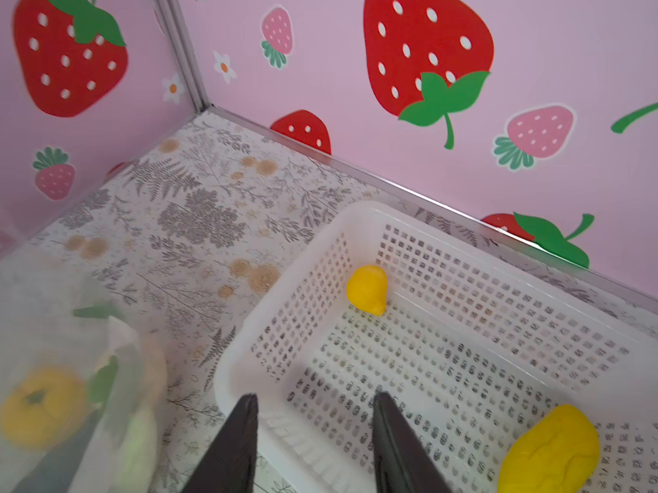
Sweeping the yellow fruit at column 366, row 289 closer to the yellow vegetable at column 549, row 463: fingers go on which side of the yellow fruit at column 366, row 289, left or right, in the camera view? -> left
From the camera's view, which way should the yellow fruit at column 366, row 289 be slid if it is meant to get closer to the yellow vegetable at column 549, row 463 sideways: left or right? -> right
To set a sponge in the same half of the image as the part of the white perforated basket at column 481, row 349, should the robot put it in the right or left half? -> right
